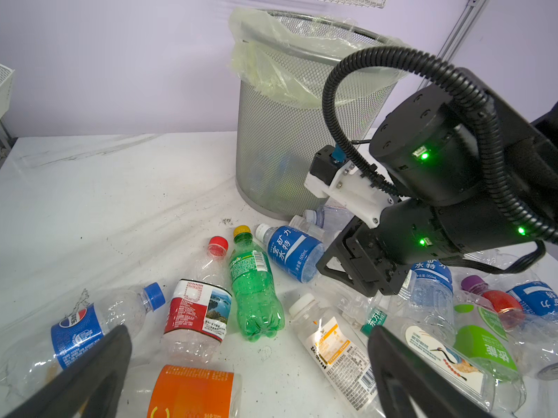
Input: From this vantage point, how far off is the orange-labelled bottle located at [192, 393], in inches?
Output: 8.9 inches
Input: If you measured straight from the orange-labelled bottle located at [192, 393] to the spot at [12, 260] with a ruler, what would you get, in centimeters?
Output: 33.3 centimeters
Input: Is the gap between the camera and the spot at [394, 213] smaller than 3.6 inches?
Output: no
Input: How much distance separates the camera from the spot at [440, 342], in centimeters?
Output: 32.0 centimeters
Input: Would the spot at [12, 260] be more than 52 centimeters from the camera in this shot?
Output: no
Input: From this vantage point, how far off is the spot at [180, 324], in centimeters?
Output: 26.9 centimeters
